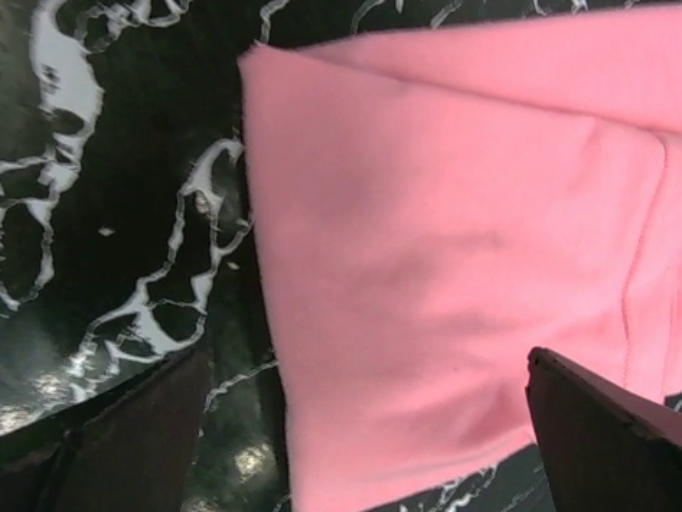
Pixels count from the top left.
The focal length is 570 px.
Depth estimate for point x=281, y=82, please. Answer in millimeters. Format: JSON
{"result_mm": 167}
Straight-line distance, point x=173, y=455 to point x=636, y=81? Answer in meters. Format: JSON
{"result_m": 0.215}
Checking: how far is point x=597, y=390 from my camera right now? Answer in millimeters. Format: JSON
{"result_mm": 106}
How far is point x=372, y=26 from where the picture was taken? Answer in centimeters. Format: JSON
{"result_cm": 18.5}
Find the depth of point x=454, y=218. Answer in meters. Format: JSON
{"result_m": 0.199}
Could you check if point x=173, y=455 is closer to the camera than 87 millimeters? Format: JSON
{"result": false}
